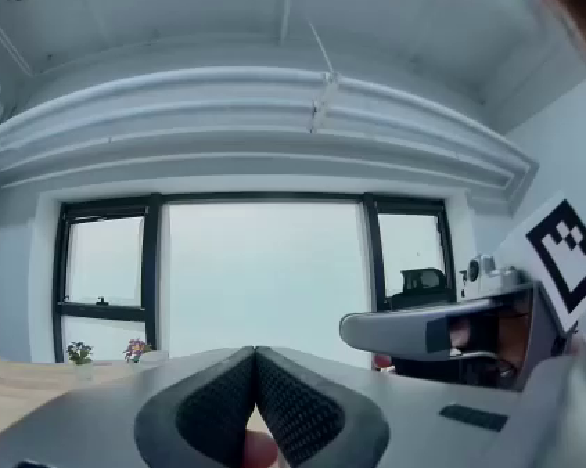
Between pixel (358,283) and pixel (169,220), the one closer to the camera is pixel (169,220).
Between pixel (183,215) and pixel (86,143), the one closer to the camera is pixel (86,143).
Pixel (151,189) has a depth from the camera of 1.27 metres.
Pixel (322,251) lies at roughly 1.62 metres from the camera.
From the viewpoint of this photo, pixel (304,230) is 1.62 metres away.
